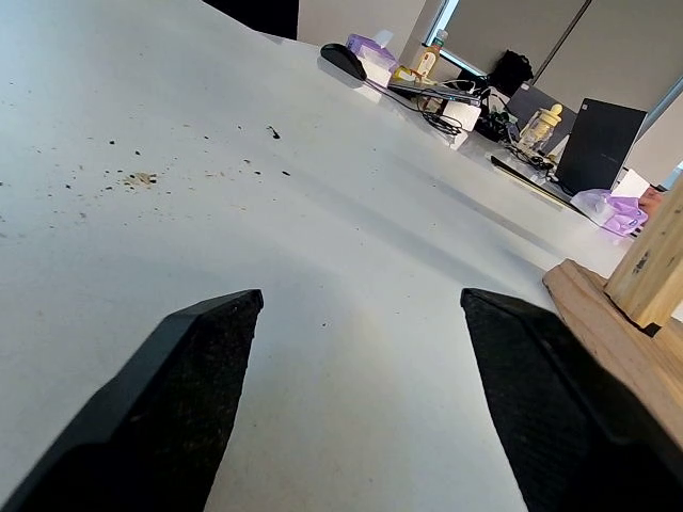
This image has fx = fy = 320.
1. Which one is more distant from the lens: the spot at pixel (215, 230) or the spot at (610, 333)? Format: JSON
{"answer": "spot at (610, 333)"}
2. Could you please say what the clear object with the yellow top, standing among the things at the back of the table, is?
A bottle or drinking cup
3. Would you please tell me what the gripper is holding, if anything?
The gripper isn't holding anything; its jaws are open with nothing between them.
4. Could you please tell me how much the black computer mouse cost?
I'm sorry, but the photo can't show what the mouse cost.
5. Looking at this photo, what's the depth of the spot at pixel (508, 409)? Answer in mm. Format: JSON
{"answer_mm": 74}
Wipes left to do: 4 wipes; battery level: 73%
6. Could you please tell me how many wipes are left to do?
There are 4 wipes left to do.
